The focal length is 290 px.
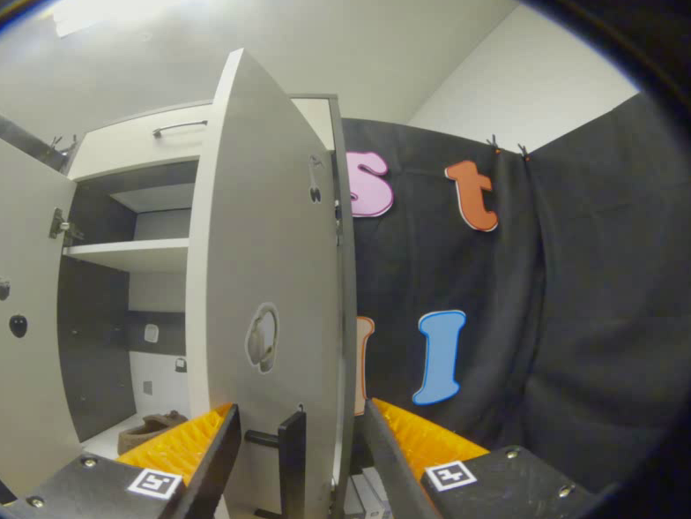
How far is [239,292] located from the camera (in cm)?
15.4

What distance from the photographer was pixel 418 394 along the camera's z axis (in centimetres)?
67.8

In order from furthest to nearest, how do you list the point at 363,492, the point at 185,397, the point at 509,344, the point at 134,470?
the point at 509,344, the point at 185,397, the point at 363,492, the point at 134,470

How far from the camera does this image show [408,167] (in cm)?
79.4

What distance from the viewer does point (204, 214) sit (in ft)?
0.442

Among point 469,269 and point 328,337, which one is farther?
point 469,269

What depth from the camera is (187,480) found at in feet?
0.182

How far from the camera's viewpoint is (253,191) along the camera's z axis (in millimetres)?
182

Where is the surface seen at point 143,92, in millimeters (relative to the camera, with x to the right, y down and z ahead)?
(-1186, -1287, 1167)

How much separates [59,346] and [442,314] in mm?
851

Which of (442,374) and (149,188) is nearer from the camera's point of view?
(149,188)

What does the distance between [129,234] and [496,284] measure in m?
0.988

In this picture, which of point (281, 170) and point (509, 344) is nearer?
point (281, 170)

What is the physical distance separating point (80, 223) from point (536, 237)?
1152 mm

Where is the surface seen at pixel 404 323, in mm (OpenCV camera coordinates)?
(155, 179, 694)

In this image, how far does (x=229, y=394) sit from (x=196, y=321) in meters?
0.051

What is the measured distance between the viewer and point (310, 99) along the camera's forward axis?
0.444 meters

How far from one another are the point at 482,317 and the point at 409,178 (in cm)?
48.2

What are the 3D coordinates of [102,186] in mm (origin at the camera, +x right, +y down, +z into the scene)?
(-443, -176, 374)

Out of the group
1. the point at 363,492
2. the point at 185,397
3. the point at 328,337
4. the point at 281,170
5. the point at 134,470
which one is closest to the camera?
the point at 134,470

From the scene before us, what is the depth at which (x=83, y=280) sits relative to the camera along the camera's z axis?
14.40 inches

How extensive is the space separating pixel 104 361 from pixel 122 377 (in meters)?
0.089

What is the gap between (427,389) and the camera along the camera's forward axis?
682 mm
